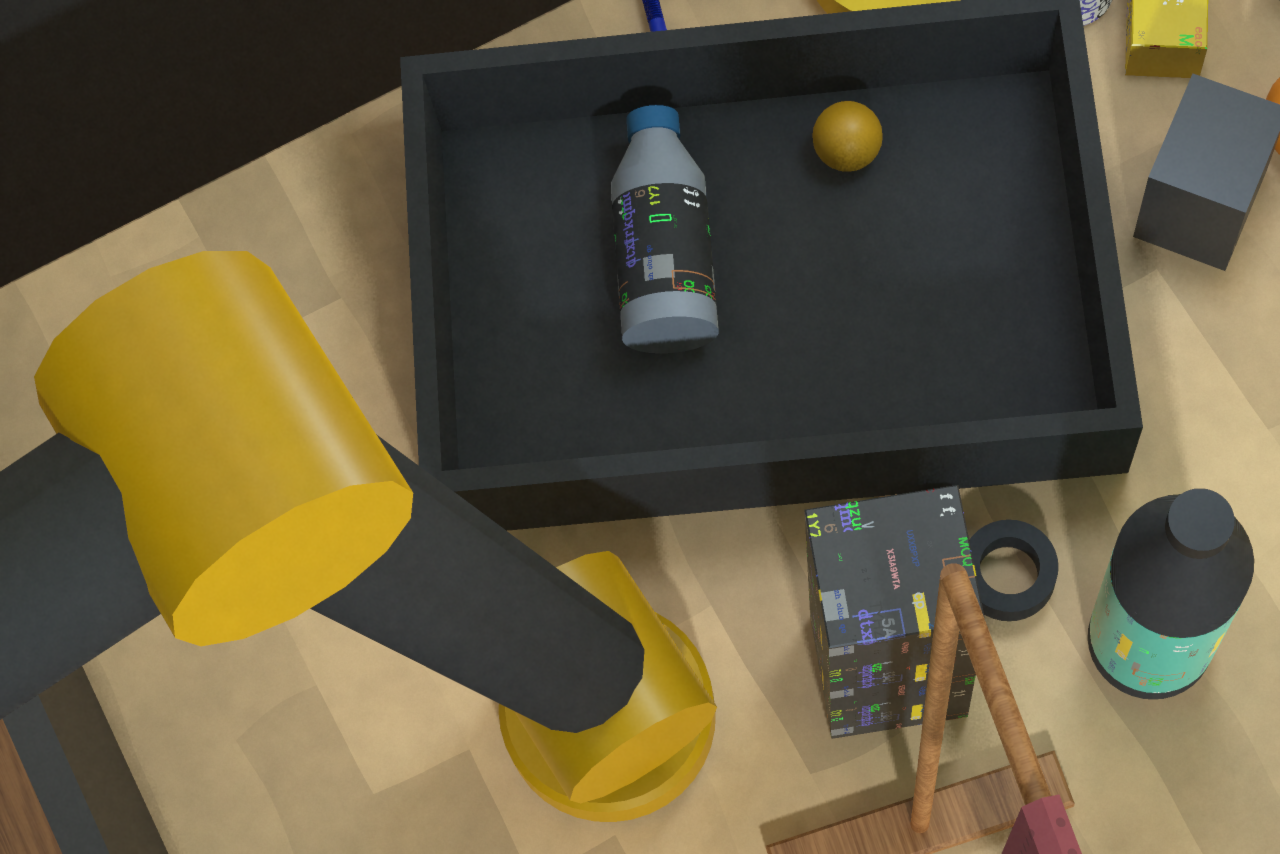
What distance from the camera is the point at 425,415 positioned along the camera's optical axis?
136.4 cm

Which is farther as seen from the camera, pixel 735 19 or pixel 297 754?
pixel 735 19

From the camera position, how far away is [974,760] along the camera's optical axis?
1.355m

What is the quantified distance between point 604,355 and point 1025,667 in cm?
29.3

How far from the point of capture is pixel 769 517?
4.622ft

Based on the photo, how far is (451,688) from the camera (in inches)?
54.72

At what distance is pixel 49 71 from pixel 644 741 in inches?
30.14

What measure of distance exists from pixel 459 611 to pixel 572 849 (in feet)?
1.325

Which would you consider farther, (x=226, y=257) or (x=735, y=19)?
(x=735, y=19)

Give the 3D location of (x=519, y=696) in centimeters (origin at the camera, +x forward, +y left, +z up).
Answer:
(113.3, 5.3, -11.9)

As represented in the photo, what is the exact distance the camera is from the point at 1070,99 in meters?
1.403

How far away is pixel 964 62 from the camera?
1.467 metres

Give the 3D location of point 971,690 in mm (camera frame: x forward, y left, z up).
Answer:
(1306, -169, -135)

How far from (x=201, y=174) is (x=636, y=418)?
0.673 metres

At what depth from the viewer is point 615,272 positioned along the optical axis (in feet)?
4.797

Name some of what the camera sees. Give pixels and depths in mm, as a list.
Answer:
- ball [847,136]: 1438 mm

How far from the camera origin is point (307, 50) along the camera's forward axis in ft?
6.240

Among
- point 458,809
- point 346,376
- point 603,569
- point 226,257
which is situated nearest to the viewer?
point 226,257
